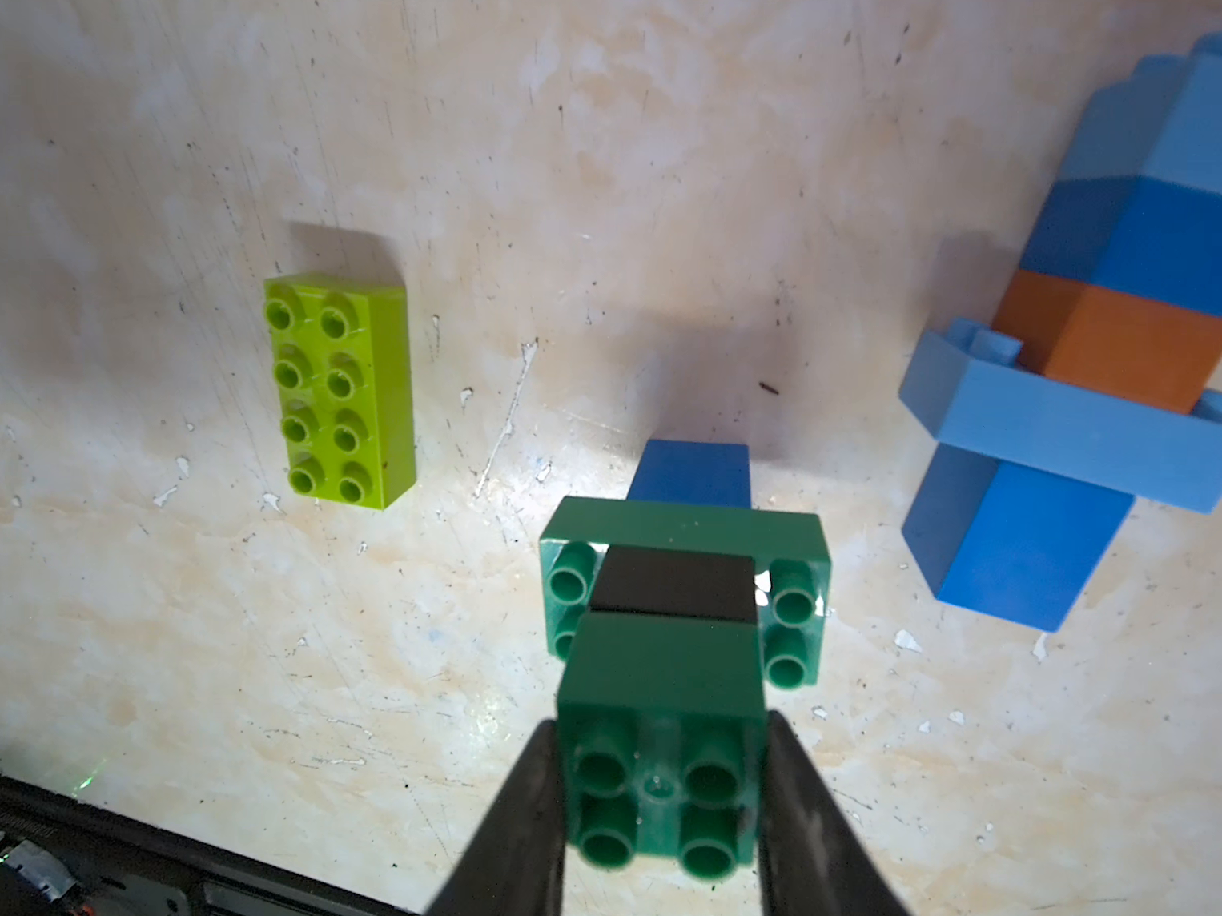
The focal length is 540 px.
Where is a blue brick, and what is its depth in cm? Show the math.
Location: (1007, 528)
Opposite edges: (990, 614), (1031, 468)
Apparent size = √((1031 − 990)² + (614 − 468)²) = 152 px
Actual size ≈ 3.8 cm
Distance from the camera = focal length × actual size ÷ apparent size = 540 × 3.8 ÷ 152 = 13.5 cm
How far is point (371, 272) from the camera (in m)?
0.166
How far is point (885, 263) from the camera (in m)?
0.144
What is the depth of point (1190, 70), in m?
0.098
